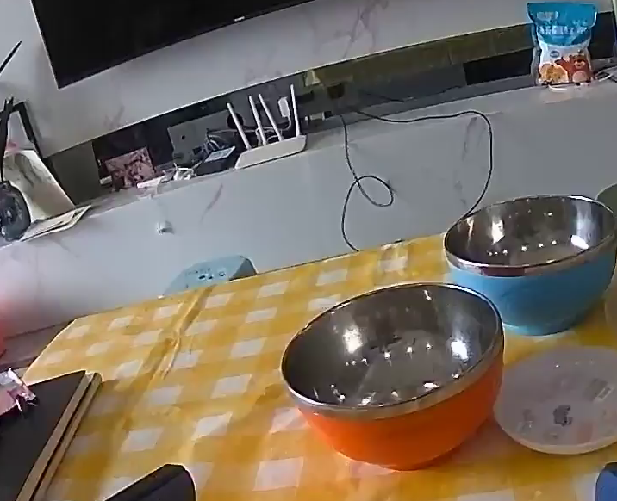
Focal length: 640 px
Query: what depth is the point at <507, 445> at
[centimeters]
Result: About 34 cm from the camera.
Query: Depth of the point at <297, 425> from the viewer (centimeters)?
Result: It's roughly 42 cm from the lens.
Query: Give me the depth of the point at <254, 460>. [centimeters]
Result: That's 40 cm.
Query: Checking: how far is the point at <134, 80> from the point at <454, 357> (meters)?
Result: Just about 1.74 m.
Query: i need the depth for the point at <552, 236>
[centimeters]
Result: Approximately 46 cm.
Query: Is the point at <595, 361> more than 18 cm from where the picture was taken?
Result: yep
